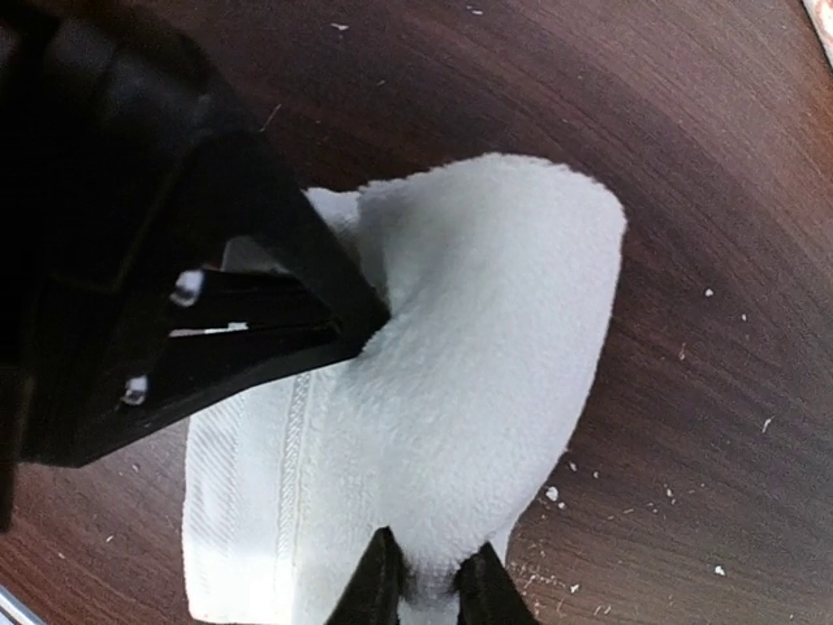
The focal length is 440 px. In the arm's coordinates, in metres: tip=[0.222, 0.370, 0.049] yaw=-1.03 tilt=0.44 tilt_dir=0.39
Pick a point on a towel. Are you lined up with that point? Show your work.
Towel: pixel (430, 436)
Spot straight below the gripper: (430, 546)
Error right in the image ≈ -0.001 m
Error up in the image ≈ 0.028 m
Image right, in the arm's axes = (cos(yaw), sin(yaw)) = (cos(-1.03), sin(-1.03)) = (0.515, -0.857)
Image up, in the arm's axes = (-sin(yaw), cos(yaw)) = (0.857, 0.515)
Move = error right * image right + error up * image up = -0.001 * (0.515, -0.857) + 0.028 * (0.857, 0.515) = (0.023, 0.015) m
Goal = tip + move = (0.222, 0.370) + (0.023, 0.015) = (0.245, 0.385) m
Length of the move = sqrt(0.023^2 + 0.015^2) = 0.027 m
Lined up (within 0.02 m)? 0.027 >= 0.02, so no
